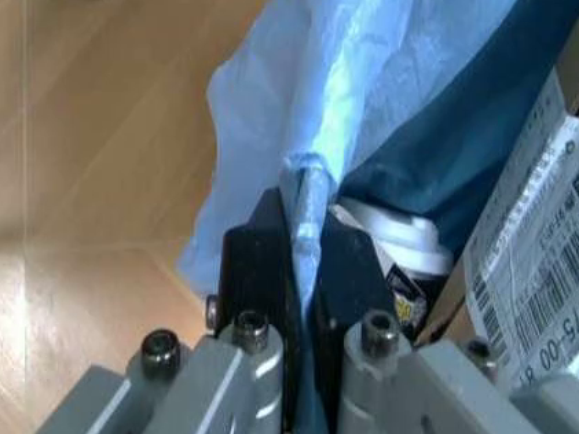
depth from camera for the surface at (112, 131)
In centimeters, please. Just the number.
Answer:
80.5
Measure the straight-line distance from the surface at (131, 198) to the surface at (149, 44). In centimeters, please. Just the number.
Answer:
23.7
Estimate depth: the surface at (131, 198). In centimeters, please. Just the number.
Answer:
79.6
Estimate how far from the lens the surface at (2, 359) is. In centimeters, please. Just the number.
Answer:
68.2
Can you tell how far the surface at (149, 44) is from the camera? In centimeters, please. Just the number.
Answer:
85.7
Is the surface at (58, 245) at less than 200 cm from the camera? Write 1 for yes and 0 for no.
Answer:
1
